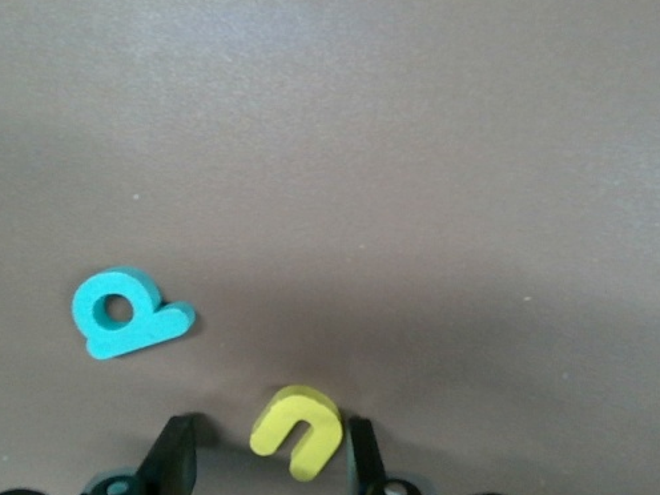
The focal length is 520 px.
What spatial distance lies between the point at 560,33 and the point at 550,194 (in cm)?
4.4

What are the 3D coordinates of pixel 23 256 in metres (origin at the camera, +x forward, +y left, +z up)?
(0.150, 0.092, -0.003)

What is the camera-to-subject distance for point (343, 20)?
0.471ft

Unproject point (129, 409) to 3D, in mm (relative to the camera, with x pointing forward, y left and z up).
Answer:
(156, 62, -50)

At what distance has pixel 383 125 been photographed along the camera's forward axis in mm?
147

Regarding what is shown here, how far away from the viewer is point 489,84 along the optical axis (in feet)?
0.478

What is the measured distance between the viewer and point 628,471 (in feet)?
0.522

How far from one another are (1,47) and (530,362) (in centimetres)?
17.9

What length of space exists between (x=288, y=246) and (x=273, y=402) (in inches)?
1.83

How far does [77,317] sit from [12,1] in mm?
91

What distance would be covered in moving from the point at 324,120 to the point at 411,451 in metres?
0.103

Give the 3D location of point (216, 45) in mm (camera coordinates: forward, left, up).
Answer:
(144, 32, 57)

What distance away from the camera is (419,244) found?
151 mm

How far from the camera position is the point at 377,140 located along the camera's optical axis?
14.7 centimetres

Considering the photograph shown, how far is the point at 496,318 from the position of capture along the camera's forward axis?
6.03 inches

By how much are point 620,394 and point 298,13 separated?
0.146m

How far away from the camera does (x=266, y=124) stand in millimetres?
146

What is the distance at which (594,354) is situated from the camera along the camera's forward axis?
0.508 feet
